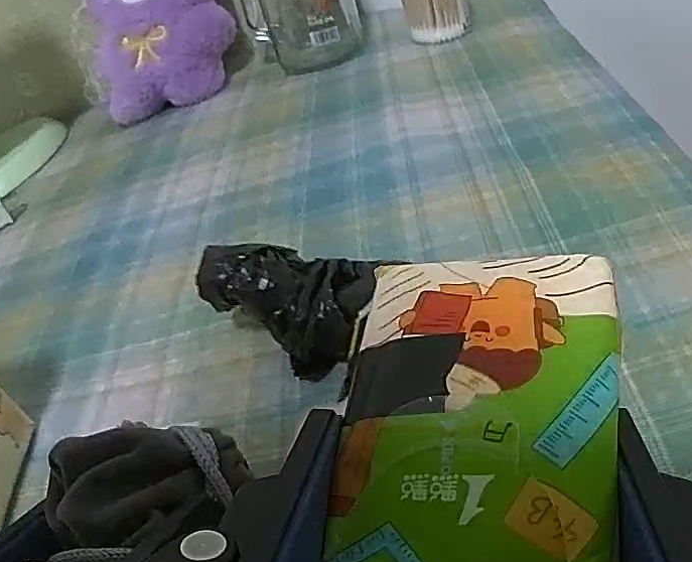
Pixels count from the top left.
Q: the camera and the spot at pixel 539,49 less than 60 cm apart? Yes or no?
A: yes
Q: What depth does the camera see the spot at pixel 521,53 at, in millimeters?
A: around 437 mm
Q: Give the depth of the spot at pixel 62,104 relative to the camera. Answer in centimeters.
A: around 65.4 cm
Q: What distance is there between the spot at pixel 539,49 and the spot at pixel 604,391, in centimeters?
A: around 40.1 cm
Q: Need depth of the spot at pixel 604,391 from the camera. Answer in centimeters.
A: around 10.1 cm
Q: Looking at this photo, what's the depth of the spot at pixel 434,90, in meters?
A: around 0.420 m
